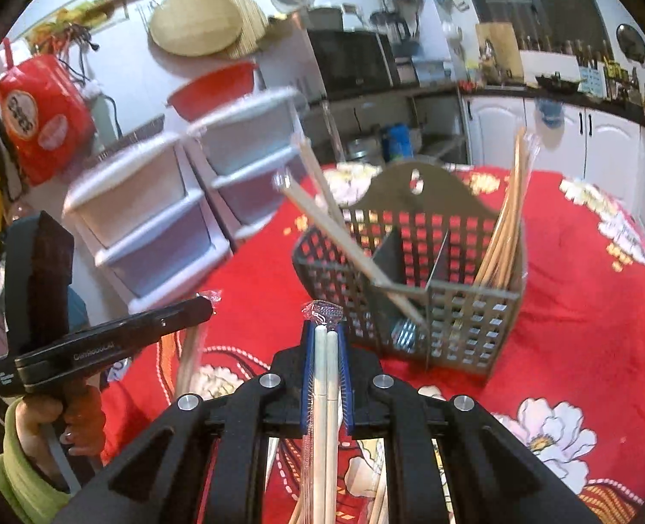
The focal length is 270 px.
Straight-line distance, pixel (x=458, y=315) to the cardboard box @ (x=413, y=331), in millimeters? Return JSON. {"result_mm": null}
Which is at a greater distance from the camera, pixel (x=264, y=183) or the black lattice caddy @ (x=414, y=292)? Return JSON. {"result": "pixel (x=264, y=183)"}
